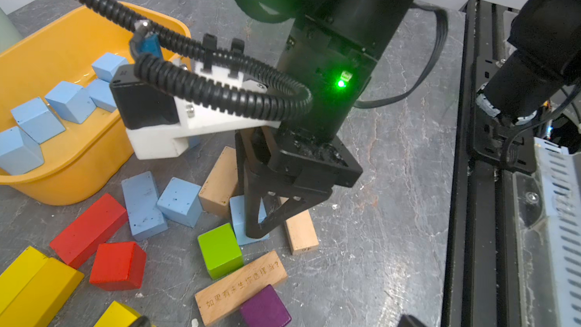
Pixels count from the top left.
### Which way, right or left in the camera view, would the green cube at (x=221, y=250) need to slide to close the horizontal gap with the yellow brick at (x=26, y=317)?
left

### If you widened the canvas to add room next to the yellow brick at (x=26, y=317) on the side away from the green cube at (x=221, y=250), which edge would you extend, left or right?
left

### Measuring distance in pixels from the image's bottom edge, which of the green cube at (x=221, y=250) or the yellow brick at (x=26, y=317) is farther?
the green cube

